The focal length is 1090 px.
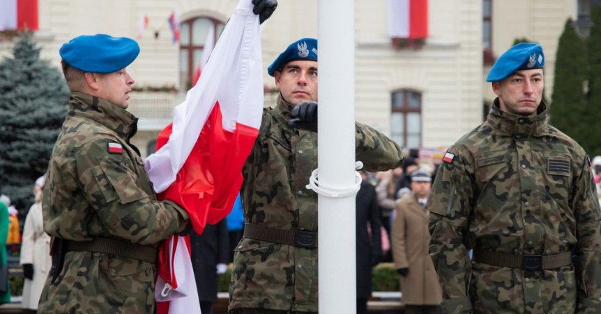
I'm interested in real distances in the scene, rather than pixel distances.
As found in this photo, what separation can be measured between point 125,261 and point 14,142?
49.7ft

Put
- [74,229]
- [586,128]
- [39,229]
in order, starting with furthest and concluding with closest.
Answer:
1. [586,128]
2. [39,229]
3. [74,229]

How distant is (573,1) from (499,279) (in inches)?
1473

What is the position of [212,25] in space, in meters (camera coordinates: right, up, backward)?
(-2.99, 4.48, -37.16)

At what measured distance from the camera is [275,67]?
5.80 m

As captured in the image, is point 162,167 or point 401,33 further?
point 401,33

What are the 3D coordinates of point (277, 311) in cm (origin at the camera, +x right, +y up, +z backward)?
(-12, -77, -541)

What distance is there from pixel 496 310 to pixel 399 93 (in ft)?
110

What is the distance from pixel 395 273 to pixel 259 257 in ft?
27.0

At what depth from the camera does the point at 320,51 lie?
13.2ft

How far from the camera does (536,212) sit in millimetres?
5465

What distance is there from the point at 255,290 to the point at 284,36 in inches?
1272

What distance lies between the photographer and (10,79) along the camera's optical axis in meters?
21.0

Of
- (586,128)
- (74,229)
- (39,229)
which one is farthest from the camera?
(586,128)

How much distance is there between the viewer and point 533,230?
5410mm

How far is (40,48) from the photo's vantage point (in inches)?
866

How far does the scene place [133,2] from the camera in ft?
122

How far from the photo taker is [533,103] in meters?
5.62

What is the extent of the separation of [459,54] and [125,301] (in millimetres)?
34454

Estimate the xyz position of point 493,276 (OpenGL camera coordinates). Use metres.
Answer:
(0.97, -0.60, -5.45)

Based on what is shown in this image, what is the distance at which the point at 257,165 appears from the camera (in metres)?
5.56

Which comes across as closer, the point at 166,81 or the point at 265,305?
the point at 265,305

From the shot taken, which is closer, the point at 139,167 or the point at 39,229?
the point at 139,167
